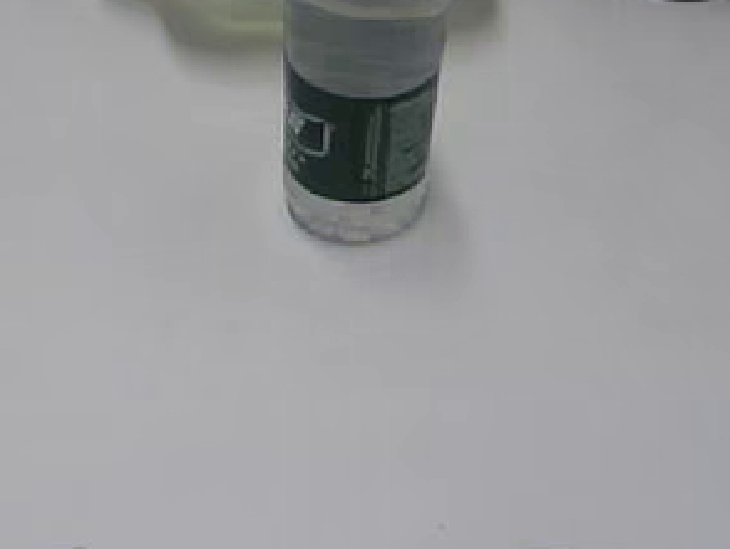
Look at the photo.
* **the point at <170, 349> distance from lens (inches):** 17.6
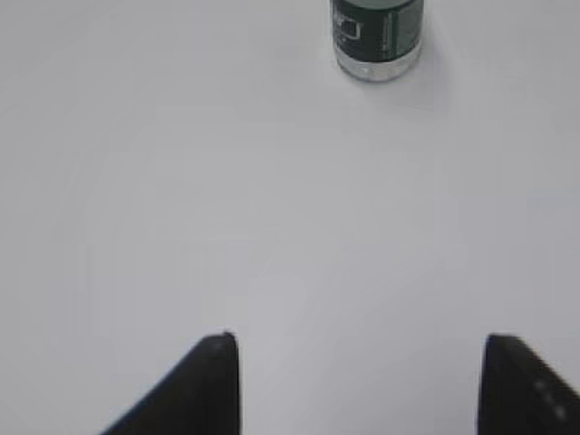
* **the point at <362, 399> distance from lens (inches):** 14.9
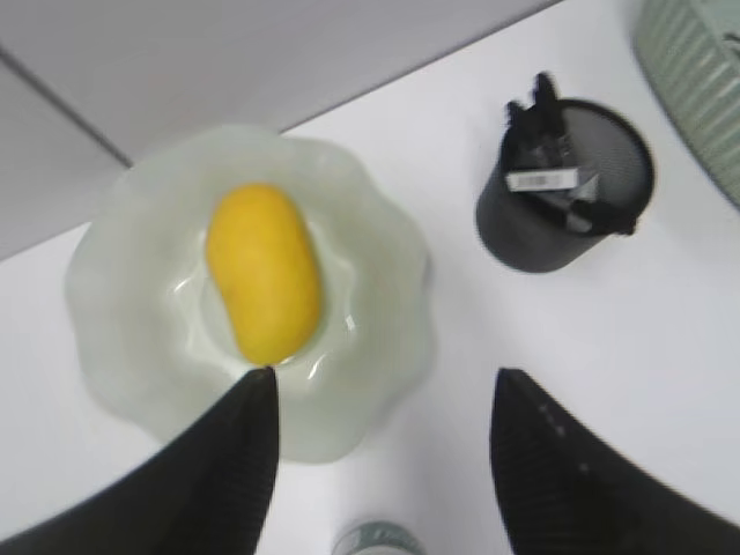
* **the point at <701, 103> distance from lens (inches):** 14.7
